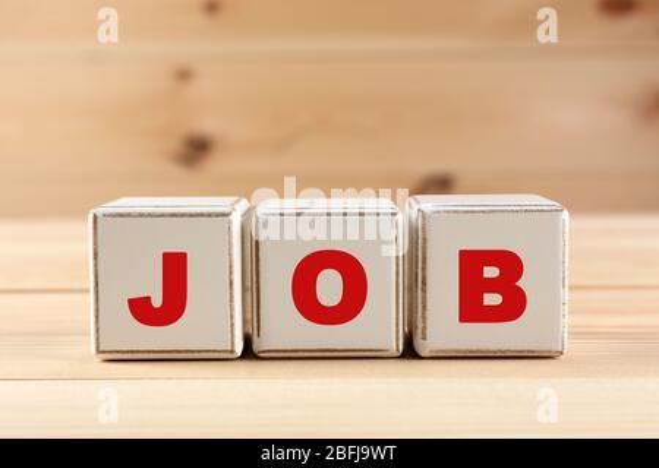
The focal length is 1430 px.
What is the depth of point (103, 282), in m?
0.414
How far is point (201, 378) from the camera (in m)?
0.401
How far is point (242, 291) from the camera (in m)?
0.422
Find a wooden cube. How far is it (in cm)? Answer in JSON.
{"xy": [167, 278], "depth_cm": 41.3}
